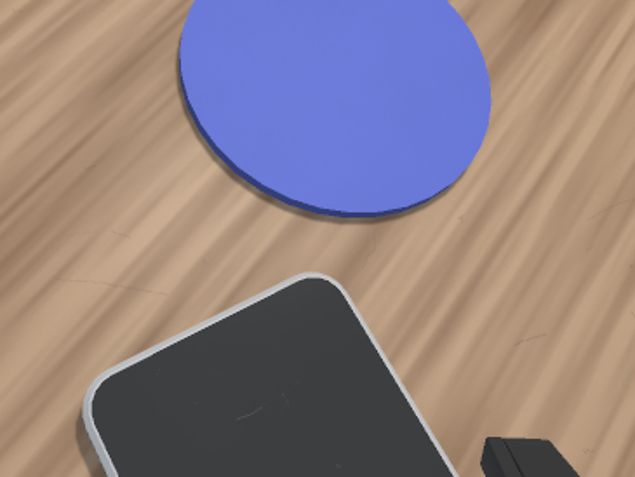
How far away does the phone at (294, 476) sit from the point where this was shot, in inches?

Looks like 6.8 inches.

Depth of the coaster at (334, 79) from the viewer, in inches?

Its depth is about 8.8 inches.

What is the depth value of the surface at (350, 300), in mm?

The surface at (350, 300) sits about 194 millimeters away.

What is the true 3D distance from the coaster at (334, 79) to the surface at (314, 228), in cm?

Estimated: 4.9 centimeters.

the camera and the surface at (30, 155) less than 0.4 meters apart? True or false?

true

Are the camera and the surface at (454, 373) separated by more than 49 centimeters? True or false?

false

